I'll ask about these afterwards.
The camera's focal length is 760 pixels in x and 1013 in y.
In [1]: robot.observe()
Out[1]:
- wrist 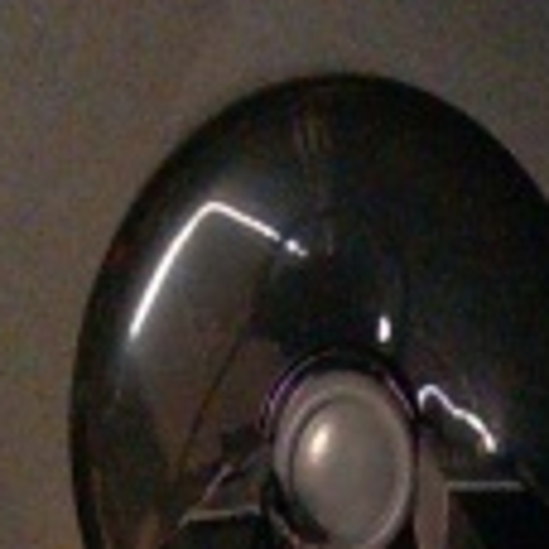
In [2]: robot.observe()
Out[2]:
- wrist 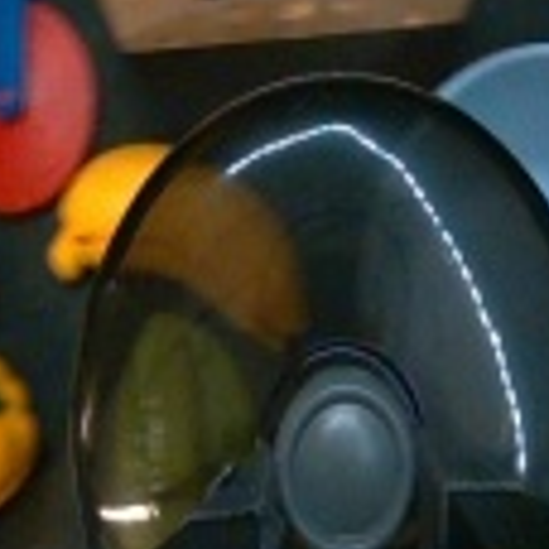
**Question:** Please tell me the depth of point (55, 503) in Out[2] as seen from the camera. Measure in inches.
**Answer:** 11

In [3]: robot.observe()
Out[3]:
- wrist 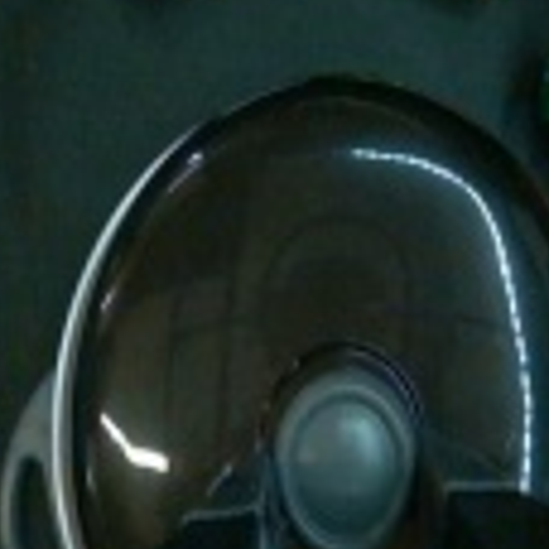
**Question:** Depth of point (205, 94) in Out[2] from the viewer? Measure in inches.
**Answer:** 12

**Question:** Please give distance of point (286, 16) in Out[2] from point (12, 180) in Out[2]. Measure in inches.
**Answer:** 4

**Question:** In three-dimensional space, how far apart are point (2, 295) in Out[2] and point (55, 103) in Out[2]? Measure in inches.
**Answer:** 2

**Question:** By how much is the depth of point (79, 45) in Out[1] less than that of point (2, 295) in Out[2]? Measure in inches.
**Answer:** 4

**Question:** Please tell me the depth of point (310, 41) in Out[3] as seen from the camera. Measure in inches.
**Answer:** 10

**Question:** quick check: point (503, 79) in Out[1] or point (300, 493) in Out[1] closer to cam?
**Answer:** point (300, 493) in Out[1]

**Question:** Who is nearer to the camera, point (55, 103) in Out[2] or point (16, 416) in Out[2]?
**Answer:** point (16, 416) in Out[2]

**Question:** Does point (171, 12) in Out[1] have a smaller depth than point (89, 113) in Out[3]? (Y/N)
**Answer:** Y.

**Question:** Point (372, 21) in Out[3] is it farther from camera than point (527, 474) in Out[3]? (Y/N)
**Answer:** Y.

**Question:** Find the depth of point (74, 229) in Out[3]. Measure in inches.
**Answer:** 10

